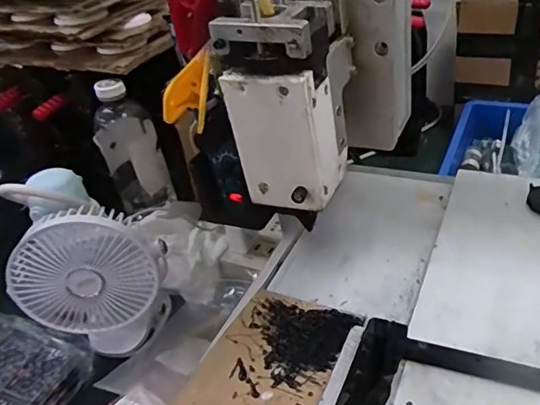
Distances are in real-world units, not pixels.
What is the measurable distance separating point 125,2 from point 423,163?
22.14 inches

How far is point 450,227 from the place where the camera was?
1.637 feet

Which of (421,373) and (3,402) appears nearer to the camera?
(421,373)

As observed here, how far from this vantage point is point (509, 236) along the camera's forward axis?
472mm

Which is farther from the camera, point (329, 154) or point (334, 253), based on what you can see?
point (334, 253)

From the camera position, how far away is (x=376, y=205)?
1.914 feet

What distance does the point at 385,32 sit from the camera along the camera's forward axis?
0.341 m

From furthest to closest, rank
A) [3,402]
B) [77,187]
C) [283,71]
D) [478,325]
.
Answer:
[77,187]
[3,402]
[478,325]
[283,71]

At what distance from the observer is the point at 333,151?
33.6cm

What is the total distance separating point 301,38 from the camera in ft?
0.895

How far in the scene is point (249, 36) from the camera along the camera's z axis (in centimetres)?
29.0

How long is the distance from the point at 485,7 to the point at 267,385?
0.696m

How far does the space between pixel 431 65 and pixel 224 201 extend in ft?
2.040

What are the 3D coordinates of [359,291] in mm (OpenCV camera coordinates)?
(89, 87, 485)

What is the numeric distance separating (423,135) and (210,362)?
0.684 metres

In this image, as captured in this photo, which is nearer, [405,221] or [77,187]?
[405,221]

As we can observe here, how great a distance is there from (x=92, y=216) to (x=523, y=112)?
2.184 feet

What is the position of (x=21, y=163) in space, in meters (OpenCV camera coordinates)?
(-0.410, -0.066, 0.923)

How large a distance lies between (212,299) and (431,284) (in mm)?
344

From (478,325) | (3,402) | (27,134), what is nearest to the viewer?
(478,325)

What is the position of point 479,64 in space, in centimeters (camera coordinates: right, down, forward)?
(37.1, -24.3, 84.7)

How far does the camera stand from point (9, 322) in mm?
691

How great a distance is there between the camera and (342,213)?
0.580 metres
